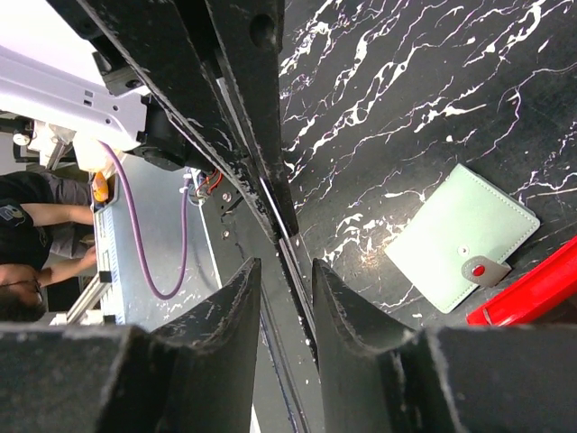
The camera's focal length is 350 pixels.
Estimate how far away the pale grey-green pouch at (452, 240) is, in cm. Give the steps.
Actual size ≈ 10.5 cm
Endpoints: (411, 282), (502, 192)
Apparent size = √((502 - 411)² + (282 - 192)²) = 128 px
Depth = focal length · actual size / apparent size = 350 · 10.5 / 128 = 28.7 cm
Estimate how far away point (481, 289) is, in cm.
28.8
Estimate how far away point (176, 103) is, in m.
0.103
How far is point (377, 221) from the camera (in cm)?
36.2
